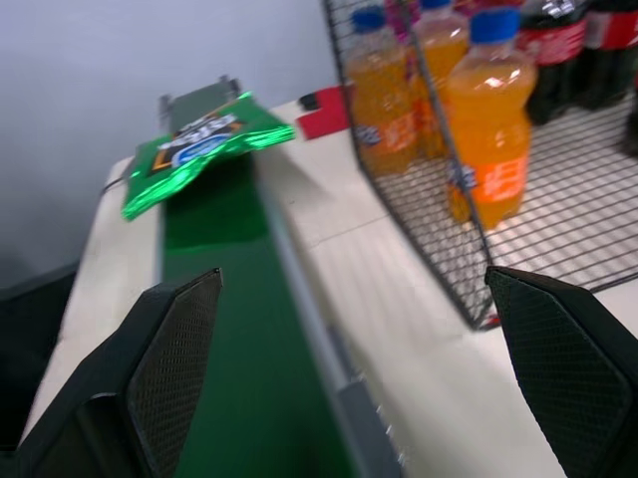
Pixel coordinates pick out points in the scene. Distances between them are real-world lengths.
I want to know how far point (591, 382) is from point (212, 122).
About 39.7 cm apart.
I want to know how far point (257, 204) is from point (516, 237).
About 20.5 cm apart.
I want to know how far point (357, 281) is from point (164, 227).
About 16.0 cm apart.
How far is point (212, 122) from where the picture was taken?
40.0 cm.
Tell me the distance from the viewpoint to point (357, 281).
31.3 cm from the camera.
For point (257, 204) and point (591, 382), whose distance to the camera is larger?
I think point (257, 204).
